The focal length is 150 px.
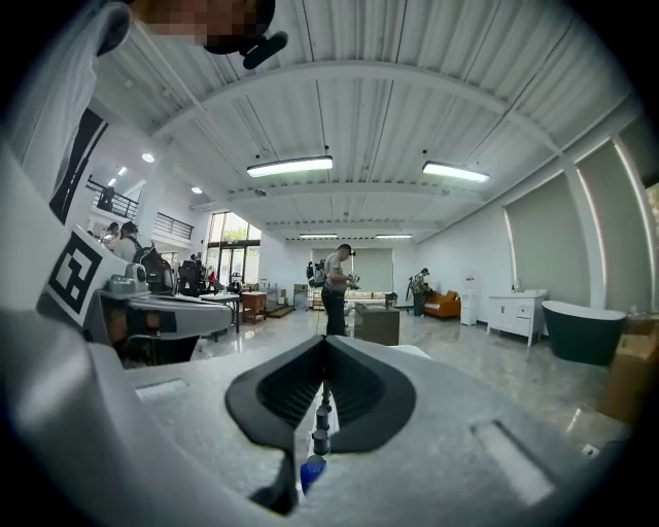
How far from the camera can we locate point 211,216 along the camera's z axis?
5376 mm

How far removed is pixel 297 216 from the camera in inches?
161.00

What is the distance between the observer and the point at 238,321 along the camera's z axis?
9.475ft

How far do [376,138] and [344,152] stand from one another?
1.590 ft

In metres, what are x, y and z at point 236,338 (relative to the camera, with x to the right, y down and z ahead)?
(-1.668, 1.439, 2.480)

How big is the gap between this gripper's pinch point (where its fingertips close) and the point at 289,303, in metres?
5.441

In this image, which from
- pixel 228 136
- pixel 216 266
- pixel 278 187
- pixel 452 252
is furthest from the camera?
pixel 216 266

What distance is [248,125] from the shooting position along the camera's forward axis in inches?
54.15

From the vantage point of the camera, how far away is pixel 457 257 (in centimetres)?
343.9

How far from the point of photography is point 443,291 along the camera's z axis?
403.0cm

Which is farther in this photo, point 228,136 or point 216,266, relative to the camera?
point 216,266

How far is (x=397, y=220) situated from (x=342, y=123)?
3343mm

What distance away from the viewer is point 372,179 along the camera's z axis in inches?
97.47

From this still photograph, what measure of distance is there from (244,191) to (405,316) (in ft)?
17.200

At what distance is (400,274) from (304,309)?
3.652 m

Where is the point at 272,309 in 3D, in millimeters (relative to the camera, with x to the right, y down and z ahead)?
(-1711, 1544, 4681)

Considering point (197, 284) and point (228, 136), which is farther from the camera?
point (197, 284)

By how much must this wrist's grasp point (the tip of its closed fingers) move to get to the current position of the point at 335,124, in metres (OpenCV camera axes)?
(0.114, -1.648, 1.350)

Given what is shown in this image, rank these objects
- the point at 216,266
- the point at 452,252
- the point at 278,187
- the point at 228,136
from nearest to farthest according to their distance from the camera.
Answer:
the point at 228,136 < the point at 278,187 < the point at 452,252 < the point at 216,266

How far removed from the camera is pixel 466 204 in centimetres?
275.7

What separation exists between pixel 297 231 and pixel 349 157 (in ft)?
9.782

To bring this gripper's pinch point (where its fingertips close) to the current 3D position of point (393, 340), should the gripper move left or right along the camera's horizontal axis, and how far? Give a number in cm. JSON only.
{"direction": "right", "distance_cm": 82.2}

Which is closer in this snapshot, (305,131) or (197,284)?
(305,131)

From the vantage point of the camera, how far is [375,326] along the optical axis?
170.4cm

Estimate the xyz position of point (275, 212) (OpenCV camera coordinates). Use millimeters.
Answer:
(-1307, -1254, 3808)

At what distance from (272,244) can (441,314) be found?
5.667 meters

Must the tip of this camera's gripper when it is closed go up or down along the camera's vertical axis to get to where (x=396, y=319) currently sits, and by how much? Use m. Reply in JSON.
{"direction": "down", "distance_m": 0.648}
